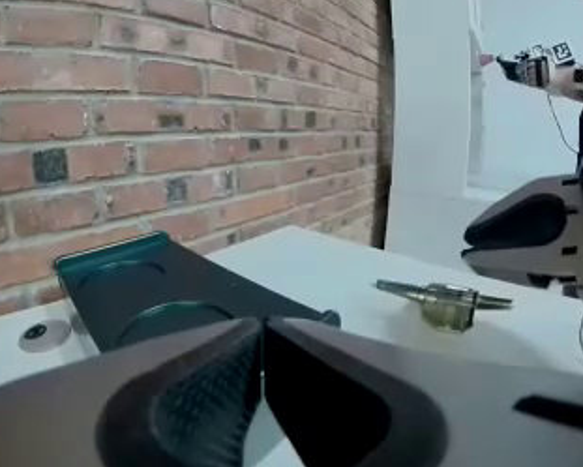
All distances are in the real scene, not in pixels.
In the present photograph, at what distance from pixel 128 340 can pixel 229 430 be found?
4.34 inches

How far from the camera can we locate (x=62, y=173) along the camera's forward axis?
28.0cm

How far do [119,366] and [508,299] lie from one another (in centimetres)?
42.2

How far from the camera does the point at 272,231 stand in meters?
0.580

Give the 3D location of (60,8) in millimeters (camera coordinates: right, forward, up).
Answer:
(-278, 207, 264)

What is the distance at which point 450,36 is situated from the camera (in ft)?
2.364

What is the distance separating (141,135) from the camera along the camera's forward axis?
348 mm

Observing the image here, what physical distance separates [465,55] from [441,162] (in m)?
0.357

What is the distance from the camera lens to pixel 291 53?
0.539m

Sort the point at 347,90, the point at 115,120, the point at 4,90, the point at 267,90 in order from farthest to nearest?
the point at 347,90 > the point at 267,90 > the point at 115,120 > the point at 4,90

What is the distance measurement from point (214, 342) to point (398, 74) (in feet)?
3.377

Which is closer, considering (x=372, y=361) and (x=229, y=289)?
(x=372, y=361)

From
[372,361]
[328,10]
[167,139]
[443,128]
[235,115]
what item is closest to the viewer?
[372,361]

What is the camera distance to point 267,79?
0.504 metres

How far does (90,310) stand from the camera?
0.187m

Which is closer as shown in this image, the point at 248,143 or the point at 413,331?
the point at 413,331

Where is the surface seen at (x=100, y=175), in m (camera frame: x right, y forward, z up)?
(-0.253, 0.318, 0.071)

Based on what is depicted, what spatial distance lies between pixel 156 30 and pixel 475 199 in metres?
0.973

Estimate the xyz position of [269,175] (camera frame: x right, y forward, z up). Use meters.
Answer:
(-0.046, 0.574, 0.120)

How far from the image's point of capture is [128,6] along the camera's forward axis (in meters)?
0.269

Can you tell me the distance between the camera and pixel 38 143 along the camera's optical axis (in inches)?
9.70

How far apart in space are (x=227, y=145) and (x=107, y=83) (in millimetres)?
226

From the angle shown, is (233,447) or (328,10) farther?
(328,10)
